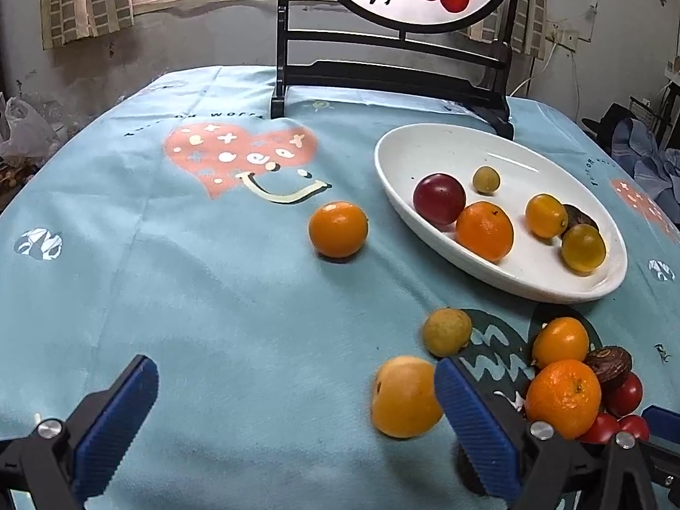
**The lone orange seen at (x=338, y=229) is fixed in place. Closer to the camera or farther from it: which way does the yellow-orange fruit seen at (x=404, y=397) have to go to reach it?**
Farther.

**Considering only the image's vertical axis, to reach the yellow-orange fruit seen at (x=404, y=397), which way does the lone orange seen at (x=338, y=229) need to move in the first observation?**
Down.

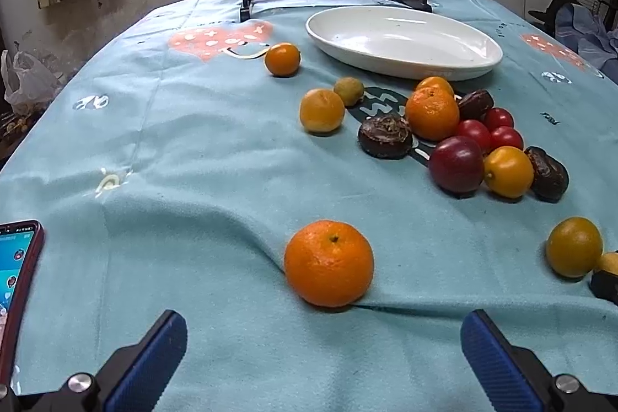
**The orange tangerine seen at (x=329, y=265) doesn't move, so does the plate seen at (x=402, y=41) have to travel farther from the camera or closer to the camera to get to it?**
Closer.

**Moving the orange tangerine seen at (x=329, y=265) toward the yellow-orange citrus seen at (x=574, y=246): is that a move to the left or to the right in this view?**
Right.

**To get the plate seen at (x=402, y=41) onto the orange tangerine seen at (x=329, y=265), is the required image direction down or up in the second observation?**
Down.

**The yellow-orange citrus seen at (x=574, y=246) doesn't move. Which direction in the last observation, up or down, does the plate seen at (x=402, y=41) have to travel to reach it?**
Down.

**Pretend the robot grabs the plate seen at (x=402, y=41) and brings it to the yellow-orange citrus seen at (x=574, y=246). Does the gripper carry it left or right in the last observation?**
Right.

